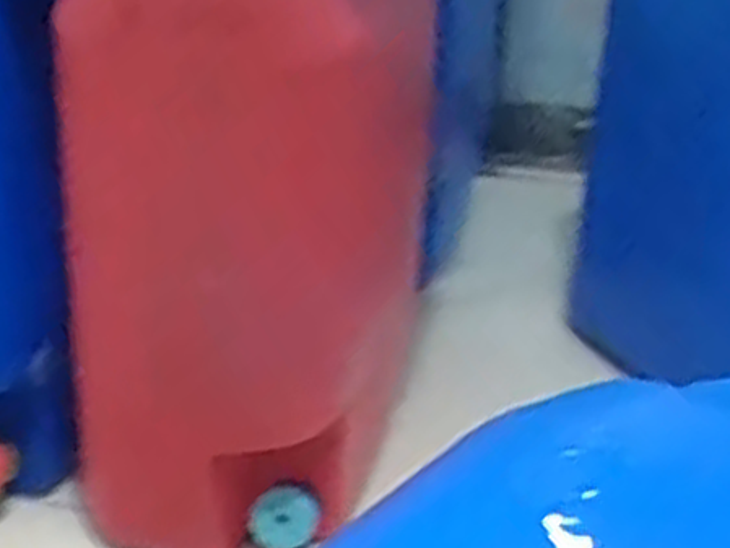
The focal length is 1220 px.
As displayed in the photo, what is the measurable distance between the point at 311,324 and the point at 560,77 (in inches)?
23.36

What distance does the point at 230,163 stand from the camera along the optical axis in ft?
2.108

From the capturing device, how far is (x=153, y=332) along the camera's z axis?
68.2 cm

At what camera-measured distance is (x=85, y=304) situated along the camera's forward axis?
68.9cm

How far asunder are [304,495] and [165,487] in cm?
8.4

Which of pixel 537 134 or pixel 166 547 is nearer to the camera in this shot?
pixel 166 547

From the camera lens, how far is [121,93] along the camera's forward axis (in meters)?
0.611

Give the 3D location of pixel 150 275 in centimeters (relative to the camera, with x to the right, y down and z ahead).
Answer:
(-11.8, 0.1, 66.7)

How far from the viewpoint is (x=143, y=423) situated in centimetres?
70.6

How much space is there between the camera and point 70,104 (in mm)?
625

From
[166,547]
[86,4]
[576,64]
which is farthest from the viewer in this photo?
[576,64]

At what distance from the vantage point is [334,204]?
0.723 meters

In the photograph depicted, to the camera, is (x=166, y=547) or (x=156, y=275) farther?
(x=166, y=547)

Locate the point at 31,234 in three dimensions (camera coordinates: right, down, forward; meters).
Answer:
(-0.191, -0.022, 0.690)

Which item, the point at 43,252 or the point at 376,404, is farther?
the point at 376,404

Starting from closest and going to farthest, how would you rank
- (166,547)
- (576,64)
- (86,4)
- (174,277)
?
(86,4) < (174,277) < (166,547) < (576,64)

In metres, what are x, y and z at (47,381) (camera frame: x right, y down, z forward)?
(-0.201, 0.068, 0.762)

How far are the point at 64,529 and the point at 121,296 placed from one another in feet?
0.657

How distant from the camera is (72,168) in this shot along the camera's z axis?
25.46 inches

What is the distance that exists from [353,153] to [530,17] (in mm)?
565

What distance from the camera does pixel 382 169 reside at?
78.4cm

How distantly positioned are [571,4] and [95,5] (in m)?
0.707

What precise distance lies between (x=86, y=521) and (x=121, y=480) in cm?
7.4
